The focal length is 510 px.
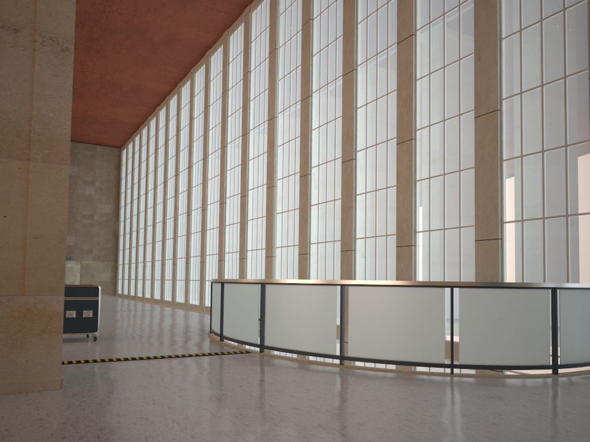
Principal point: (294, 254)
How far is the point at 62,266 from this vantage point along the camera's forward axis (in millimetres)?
8009

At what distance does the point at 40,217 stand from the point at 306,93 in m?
17.0

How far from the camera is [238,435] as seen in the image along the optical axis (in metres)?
5.66

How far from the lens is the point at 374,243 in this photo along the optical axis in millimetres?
18430

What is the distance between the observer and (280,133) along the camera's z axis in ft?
82.7

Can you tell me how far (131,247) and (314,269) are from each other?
3673 centimetres

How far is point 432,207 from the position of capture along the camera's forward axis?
16.0m

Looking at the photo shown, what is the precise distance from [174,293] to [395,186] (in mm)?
25864

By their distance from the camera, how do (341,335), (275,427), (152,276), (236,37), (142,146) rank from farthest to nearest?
1. (142,146)
2. (152,276)
3. (236,37)
4. (341,335)
5. (275,427)

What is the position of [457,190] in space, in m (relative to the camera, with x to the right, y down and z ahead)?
(4.82, -1.90, 15.10)

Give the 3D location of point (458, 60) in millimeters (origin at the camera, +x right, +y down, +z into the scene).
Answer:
(4881, -5794, 15236)

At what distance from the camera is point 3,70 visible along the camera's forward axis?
7.74 meters

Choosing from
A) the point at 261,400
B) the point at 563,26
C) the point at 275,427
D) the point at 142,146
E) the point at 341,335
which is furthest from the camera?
the point at 142,146

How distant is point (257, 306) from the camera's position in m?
12.3

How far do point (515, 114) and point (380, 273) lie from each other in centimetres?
692

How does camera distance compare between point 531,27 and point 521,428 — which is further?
point 531,27

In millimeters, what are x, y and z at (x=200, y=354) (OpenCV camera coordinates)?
(-2165, 2283, 11645)

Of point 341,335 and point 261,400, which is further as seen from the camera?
point 341,335

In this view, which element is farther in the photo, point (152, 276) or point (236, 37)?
point (152, 276)

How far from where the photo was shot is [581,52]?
11971 mm

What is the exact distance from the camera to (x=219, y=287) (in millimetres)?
14667

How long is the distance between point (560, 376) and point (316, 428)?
601 centimetres

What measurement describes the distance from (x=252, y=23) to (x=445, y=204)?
18.9 metres
